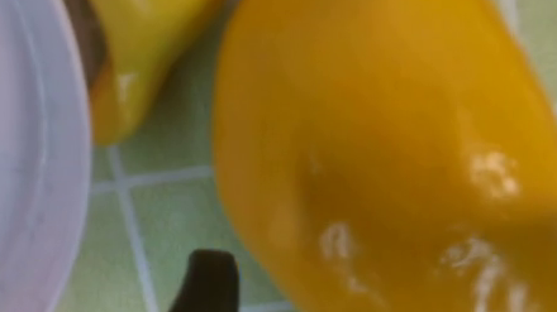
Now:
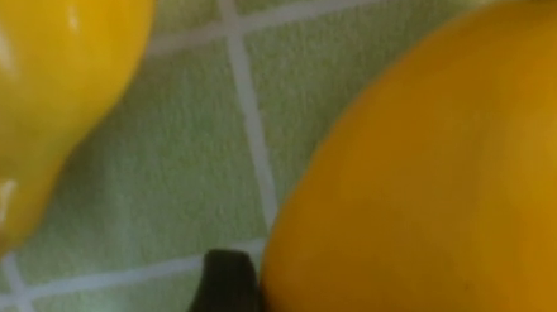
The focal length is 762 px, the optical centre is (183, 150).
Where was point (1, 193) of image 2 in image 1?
[124, 85]
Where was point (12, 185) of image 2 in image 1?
[131, 76]
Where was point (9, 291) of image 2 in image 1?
[113, 179]
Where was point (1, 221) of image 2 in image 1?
[122, 110]
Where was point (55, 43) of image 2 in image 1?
out of view
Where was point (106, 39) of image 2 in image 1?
out of view
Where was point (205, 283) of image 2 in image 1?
on the gripper
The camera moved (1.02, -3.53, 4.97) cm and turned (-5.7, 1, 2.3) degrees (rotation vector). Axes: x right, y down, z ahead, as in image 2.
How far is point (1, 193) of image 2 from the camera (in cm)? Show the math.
Match in image 1: (124, 85)
Lens distortion: small
With the camera's turn undone = (124, 85) rotated by (5.7, -1, -2.3) degrees = (106, 10)
Shift in y = 10 − 193 = -183 px
Pixels from centre = 10 − 150 = -140 px
Depth = (focal length × move down − pixels from centre × move ahead) / shift = (762 × (-3.53) − (-140) × 4.97) / (-183) = (-2689.86 − (-695.8)) / (-183) = -1994.06 / (-183) = 10.9 cm
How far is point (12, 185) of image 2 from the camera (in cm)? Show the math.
Match in image 1: (131, 76)
Lens distortion: small
With the camera's turn undone = (131, 76) rotated by (5.7, -1, -2.3) degrees = (112, 1)
Shift in y = 1 − 185 = -184 px
Pixels from centre = 1 − 150 = -149 px
Depth = (focal length × move down − pixels from centre × move ahead) / shift = (762 × (-3.53) − (-149) × 4.97) / (-184) = (-2689.86 − (-740.53)) / (-184) = -1949.33 / (-184) = 10.6 cm
